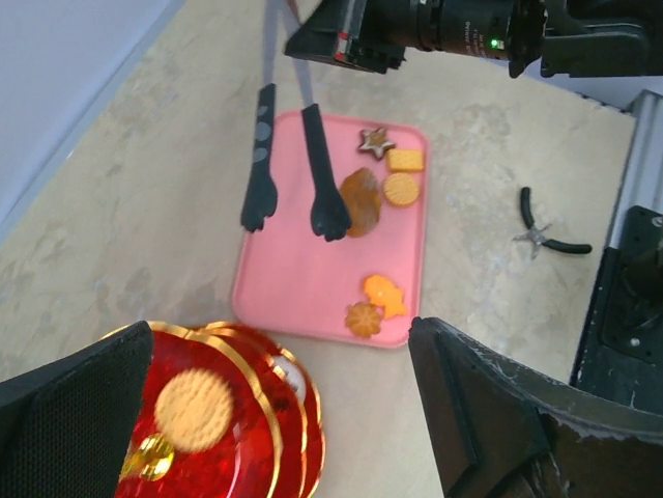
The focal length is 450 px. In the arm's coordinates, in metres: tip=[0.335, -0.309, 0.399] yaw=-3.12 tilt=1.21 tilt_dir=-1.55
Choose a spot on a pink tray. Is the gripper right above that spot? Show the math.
Pink tray: pixel (300, 275)
Spot straight below the gripper: (303, 399)
Offset right in the picture ≈ -0.006 m
Offset up in the picture ≈ 0.149 m
Picture right, in the arm's axes = (cos(yaw), sin(yaw)) = (cos(-3.12), sin(-3.12)) = (-1.000, -0.022)
Picture up, in the arm's axes = (-sin(yaw), cos(yaw)) = (0.022, -1.000)
Move = offset right × picture right + offset up × picture up = -0.006 × (-1.000, -0.022) + 0.149 × (0.022, -1.000) = (0.009, -0.149) m
Target = tip + move = (0.335, -0.309) + (0.009, -0.149) = (0.344, -0.458) m
Length of the move = √(0.009² + (-0.149)²) = 0.149 m
Lined up (within 0.02 m)? 0.149 ≥ 0.02, so no
